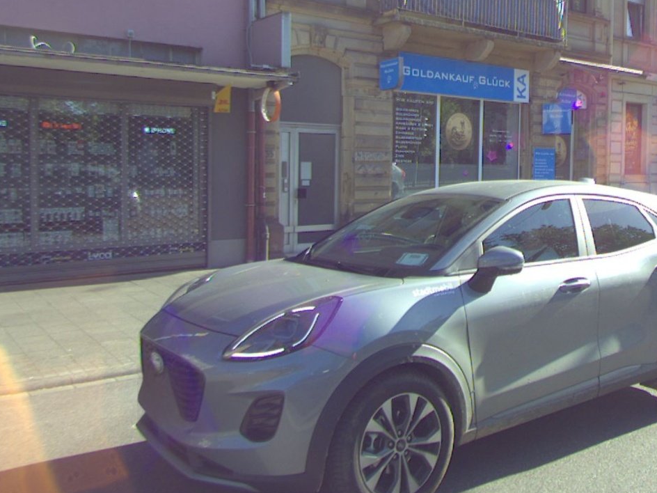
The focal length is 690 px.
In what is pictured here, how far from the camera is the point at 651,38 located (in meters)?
16.9

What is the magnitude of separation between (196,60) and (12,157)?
9.92 feet

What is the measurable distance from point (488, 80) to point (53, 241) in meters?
8.75

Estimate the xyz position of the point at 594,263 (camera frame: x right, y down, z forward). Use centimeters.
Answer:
(162, 11, 404)

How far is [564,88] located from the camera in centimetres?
1572

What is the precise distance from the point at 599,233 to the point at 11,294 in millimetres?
7477

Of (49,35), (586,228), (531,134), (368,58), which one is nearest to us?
(586,228)

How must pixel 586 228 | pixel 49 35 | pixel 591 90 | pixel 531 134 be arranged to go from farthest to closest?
pixel 591 90, pixel 531 134, pixel 49 35, pixel 586 228

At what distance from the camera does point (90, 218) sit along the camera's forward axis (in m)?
10.5

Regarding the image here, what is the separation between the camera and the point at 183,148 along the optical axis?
1096cm

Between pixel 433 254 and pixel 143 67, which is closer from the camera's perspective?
pixel 433 254

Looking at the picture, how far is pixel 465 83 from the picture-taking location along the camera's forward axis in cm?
1379

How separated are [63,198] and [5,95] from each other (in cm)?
154

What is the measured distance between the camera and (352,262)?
394 centimetres

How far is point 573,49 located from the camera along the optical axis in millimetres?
15346

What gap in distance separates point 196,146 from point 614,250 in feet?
26.5

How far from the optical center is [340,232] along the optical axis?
4.77 m

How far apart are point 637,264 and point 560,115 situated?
11555 millimetres

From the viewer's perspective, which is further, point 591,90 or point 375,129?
point 591,90

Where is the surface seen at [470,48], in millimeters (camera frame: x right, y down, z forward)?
(2918, -3911, 13688)

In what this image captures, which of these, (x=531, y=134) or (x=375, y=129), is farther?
(x=531, y=134)

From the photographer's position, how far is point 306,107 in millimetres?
12275

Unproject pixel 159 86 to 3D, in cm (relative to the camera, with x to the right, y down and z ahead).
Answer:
(-242, -226, 1037)
